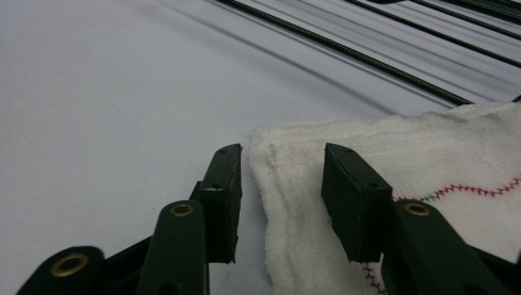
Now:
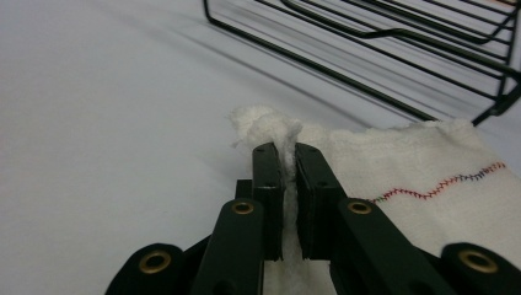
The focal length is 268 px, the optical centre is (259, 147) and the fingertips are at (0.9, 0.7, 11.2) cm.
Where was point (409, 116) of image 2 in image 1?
[438, 99]
